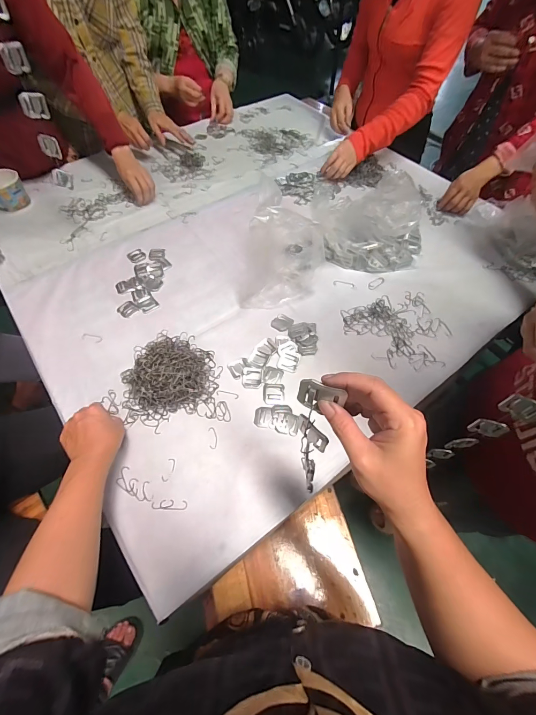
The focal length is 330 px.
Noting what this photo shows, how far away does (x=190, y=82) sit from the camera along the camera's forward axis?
1.252 meters

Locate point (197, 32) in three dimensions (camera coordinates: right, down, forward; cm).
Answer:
(-27.3, -127.1, 132.5)

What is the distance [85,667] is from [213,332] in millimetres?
541

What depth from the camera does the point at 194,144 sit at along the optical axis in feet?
3.758

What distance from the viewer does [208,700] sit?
0.748 feet

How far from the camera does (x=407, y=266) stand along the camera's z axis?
31.88 inches

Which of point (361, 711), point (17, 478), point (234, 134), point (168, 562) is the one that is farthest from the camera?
point (234, 134)

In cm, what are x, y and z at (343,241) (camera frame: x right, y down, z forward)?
(18.5, -28.2, 80.1)

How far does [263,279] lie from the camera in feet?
2.573

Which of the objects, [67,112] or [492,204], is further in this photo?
[67,112]

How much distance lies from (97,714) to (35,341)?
2.154ft

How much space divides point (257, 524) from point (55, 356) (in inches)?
20.36

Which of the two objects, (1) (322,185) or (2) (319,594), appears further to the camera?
(1) (322,185)

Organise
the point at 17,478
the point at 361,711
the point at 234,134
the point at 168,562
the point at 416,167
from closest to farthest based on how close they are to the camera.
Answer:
the point at 361,711 → the point at 168,562 → the point at 17,478 → the point at 416,167 → the point at 234,134

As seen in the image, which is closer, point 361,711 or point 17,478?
point 361,711

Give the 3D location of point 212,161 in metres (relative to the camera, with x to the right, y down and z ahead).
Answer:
(-0.185, -0.661, 1.128)

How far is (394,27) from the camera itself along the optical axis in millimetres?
966

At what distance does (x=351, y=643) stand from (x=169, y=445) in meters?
0.394

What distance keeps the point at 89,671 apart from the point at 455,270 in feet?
3.132

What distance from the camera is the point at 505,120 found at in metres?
0.986

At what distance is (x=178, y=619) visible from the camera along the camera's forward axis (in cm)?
110.3

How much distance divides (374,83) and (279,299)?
2.929 feet

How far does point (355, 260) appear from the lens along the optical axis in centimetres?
79.8
